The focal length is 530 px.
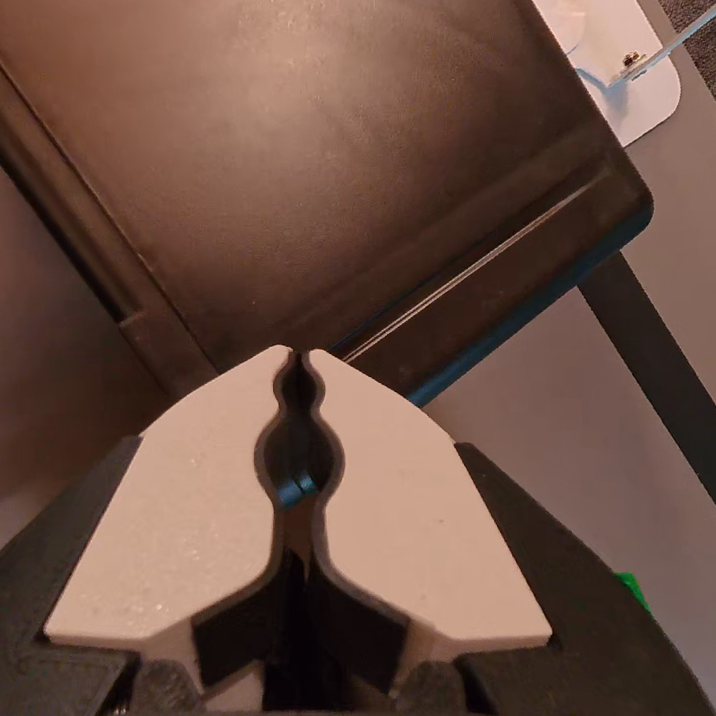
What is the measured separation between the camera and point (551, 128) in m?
0.177

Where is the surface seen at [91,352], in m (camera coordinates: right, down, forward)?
(-0.174, -0.002, 0.325)

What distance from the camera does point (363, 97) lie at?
15.9 cm

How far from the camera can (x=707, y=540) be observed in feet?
1.458

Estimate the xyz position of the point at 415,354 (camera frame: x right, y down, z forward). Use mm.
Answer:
(15, 0, 157)

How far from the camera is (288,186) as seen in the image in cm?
15.0

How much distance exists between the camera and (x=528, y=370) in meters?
0.414

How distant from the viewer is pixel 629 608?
0.070 meters

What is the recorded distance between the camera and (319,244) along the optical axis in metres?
0.151

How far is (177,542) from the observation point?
0.072 metres

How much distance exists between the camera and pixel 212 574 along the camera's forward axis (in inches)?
2.67
